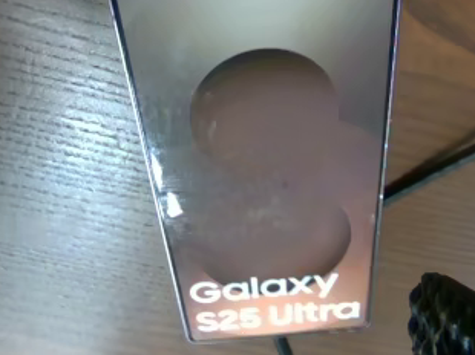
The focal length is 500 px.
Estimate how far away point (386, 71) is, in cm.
14.2
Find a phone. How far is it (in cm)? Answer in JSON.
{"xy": [258, 25], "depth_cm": 13.3}
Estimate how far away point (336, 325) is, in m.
0.200
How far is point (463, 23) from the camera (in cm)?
14.6
